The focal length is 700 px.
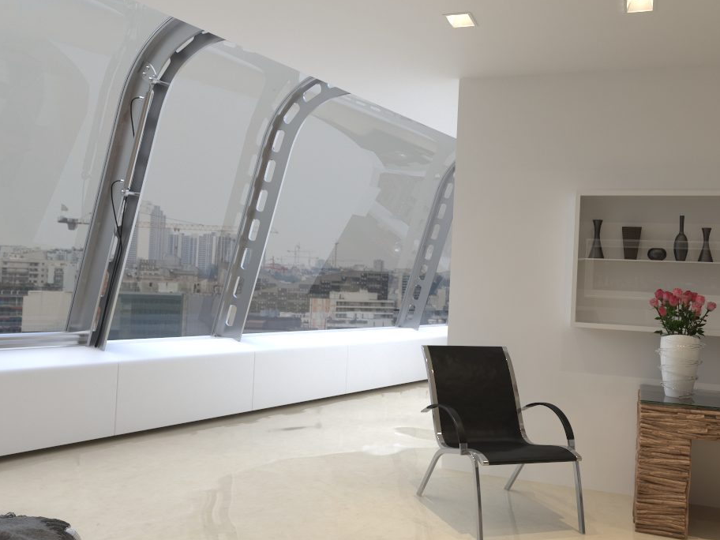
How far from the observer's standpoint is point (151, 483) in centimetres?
450

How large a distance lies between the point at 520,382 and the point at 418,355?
4466mm

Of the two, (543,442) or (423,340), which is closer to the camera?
(543,442)

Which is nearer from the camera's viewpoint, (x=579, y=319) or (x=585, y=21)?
(x=585, y=21)

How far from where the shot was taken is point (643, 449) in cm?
395

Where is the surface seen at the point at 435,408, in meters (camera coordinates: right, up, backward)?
(0.47, -0.87, -4.37)

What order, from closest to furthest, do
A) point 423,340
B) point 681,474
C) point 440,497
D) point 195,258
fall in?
point 681,474
point 440,497
point 195,258
point 423,340

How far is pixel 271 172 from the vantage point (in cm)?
698

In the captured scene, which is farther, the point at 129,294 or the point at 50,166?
the point at 129,294

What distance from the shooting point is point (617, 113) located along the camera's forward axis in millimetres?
4790

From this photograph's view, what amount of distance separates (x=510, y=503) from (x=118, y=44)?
421cm

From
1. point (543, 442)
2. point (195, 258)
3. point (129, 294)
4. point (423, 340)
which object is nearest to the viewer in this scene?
point (543, 442)

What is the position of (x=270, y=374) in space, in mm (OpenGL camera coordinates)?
(-891, -1042, -6996)

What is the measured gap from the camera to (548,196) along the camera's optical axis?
4.95 meters

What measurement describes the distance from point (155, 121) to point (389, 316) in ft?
16.5

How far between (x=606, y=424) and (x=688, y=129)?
2062 millimetres

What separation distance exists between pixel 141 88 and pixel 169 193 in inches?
39.9

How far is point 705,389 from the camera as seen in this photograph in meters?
4.53

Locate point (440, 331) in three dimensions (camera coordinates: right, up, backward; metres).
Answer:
(1.18, -0.90, -10.17)

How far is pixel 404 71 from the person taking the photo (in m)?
5.11

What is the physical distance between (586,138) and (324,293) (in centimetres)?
416

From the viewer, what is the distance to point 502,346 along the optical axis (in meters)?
5.03

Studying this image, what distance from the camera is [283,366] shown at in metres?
7.16
